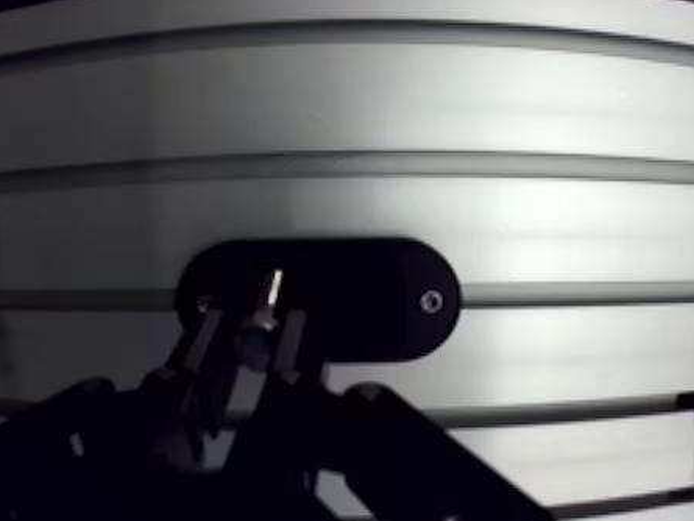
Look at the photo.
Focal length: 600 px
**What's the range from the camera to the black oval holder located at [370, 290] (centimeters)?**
21.2 cm

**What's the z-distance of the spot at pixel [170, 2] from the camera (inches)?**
8.2 in

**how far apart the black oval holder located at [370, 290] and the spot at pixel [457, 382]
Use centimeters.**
5.3 cm

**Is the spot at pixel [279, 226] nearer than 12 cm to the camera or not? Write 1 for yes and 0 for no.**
0

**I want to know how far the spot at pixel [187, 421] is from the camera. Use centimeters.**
12.8 cm

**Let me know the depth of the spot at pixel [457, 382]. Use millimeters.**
228 mm

